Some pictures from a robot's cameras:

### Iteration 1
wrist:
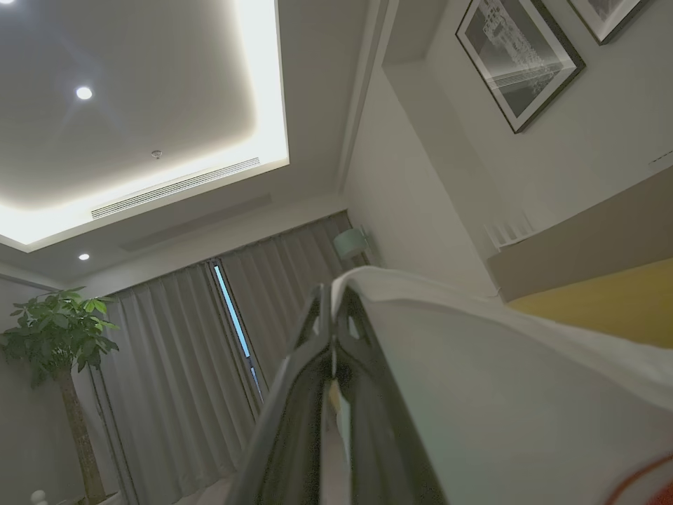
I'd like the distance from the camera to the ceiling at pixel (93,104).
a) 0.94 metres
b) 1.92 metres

b

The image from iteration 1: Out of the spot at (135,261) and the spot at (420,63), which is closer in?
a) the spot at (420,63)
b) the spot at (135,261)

a

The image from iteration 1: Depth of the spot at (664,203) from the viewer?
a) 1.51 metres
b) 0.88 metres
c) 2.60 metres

b


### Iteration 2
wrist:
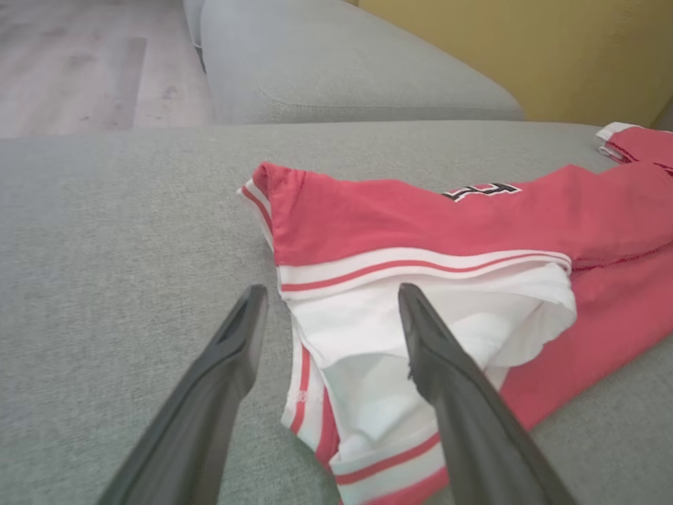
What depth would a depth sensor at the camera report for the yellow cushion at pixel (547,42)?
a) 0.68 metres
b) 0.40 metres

a

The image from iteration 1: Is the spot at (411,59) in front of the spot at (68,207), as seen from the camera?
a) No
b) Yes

b

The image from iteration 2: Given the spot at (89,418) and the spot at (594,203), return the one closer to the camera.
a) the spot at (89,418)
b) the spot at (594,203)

a

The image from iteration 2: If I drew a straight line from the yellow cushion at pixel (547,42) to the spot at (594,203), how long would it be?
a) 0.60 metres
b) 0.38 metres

a

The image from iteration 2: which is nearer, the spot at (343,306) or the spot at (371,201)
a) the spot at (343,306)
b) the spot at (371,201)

a

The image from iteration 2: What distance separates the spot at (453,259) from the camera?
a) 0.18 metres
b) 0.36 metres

a

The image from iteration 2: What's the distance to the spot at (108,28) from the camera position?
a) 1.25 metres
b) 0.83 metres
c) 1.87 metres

c

